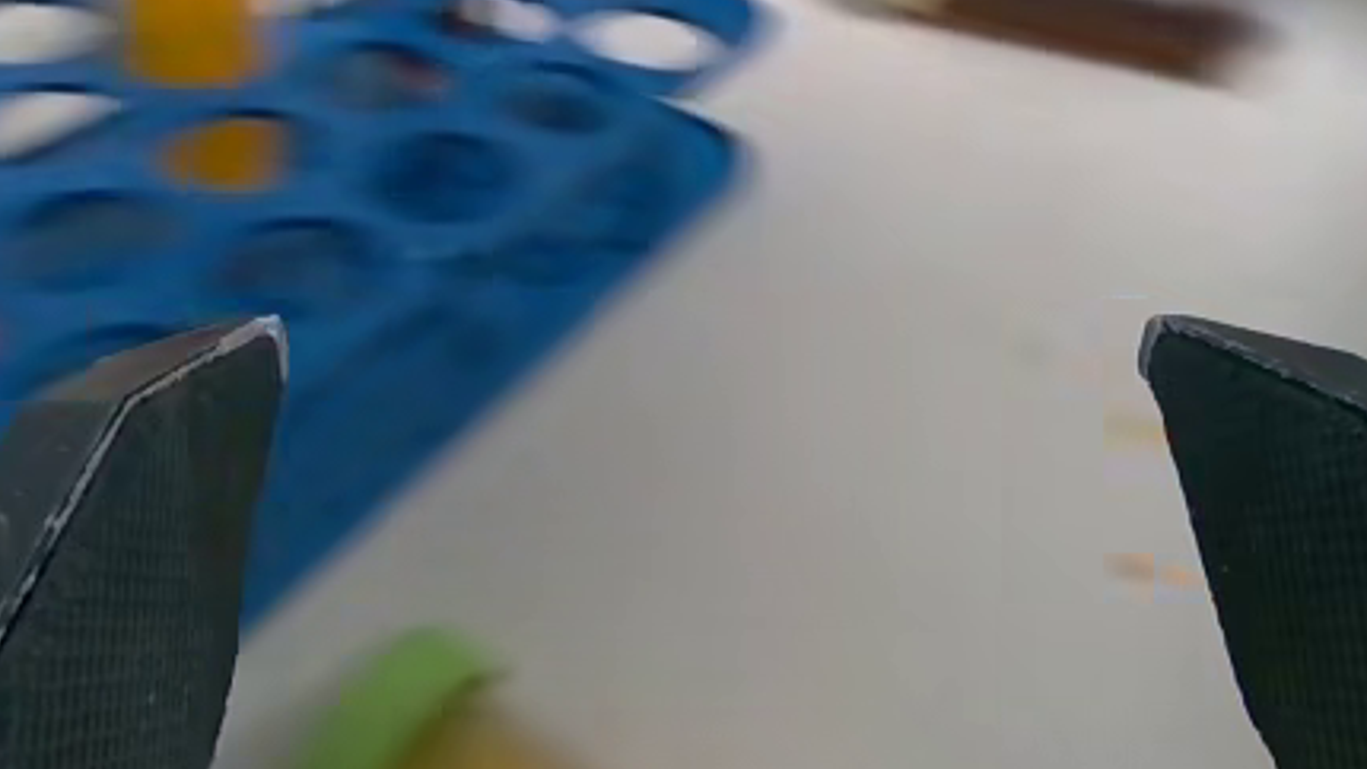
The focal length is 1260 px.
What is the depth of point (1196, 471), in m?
0.094
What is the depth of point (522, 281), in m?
0.258
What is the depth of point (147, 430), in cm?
7.5
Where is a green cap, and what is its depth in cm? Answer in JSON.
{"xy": [421, 675], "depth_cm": 16.7}
